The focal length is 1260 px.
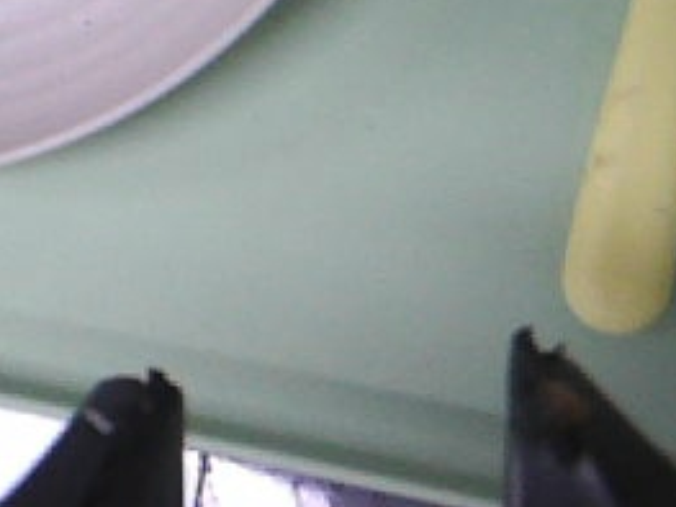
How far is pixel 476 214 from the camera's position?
0.272 meters

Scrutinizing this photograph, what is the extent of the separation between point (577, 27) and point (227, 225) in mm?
87

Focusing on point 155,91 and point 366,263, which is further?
point 366,263

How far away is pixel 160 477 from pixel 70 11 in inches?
7.24

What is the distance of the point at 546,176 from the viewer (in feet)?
0.892

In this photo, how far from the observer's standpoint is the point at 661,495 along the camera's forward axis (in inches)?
3.54

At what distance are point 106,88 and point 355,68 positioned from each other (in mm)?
55

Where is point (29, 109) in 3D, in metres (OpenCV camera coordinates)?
(-0.063, -0.029, 0.257)

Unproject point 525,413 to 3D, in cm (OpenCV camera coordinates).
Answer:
(1.6, 1.3, 10.7)

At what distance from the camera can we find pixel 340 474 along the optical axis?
0.870 feet

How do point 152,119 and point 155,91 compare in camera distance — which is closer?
point 155,91

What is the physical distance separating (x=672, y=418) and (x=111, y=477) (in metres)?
0.198

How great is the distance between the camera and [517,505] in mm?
114

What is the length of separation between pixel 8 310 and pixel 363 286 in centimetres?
7.7

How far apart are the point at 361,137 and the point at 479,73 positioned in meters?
0.029

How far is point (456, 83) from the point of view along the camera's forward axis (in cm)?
27.2

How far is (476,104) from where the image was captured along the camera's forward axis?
0.272 meters

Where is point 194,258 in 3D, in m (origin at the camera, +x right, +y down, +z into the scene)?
(-0.031, 0.001, 0.274)

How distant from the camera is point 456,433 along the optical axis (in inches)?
10.69

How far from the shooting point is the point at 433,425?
10.70 inches
